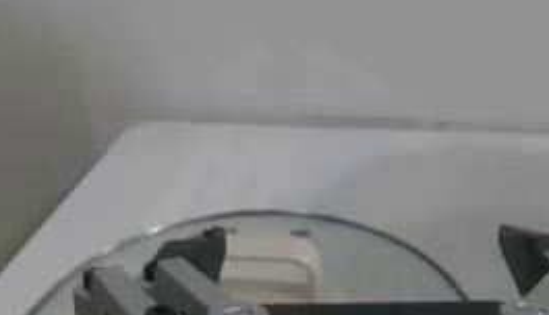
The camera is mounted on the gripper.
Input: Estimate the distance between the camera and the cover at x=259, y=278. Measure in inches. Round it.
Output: 15 inches
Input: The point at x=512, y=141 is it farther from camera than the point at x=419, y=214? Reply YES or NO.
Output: YES
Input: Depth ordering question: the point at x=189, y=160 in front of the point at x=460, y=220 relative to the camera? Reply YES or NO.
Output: NO
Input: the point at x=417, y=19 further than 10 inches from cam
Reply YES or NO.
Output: YES
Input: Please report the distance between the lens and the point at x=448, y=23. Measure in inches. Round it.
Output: 26 inches
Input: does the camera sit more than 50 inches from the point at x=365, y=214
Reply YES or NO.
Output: NO
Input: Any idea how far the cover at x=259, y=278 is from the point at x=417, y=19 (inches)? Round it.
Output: 14 inches
